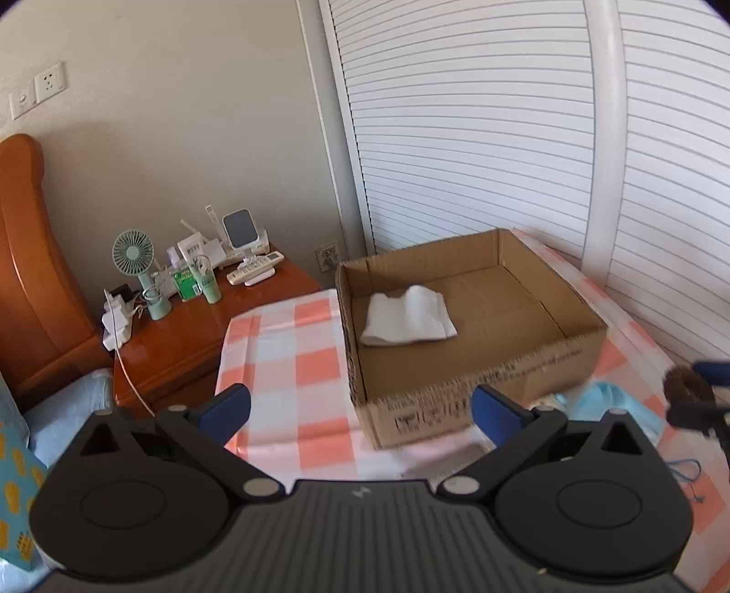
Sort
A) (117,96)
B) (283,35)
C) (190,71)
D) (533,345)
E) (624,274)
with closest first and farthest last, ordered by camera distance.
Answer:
(533,345), (624,274), (117,96), (190,71), (283,35)

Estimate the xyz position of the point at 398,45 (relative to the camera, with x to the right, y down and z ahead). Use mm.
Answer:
(82, -582, 597)

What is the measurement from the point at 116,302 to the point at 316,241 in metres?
0.661

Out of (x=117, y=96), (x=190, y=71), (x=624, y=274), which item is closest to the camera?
(x=624, y=274)

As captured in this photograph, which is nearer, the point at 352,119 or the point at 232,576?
the point at 232,576

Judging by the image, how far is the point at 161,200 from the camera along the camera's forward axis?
0.765m

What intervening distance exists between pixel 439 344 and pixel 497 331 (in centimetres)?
7.3

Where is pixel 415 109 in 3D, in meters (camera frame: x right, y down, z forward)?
(0.123, -0.443, 0.676)

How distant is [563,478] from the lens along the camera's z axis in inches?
2.11

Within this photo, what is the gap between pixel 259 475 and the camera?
0.062m

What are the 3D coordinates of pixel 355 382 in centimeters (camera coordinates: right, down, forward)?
(-0.5, 6.6, 28.5)

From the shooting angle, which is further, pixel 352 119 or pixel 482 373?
pixel 352 119

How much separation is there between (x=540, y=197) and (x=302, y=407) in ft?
1.708

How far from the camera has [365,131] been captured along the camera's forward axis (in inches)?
34.29

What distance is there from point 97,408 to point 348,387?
54.5 centimetres

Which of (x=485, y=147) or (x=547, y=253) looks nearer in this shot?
(x=547, y=253)

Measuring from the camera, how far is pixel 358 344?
40.4 centimetres

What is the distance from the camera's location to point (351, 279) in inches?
18.72

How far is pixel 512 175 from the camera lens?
1.836 feet

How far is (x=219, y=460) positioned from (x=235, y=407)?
0.181 feet

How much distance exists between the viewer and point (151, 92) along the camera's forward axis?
0.616 metres

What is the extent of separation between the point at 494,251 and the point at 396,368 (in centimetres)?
25.3

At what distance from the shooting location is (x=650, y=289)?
37.5 cm
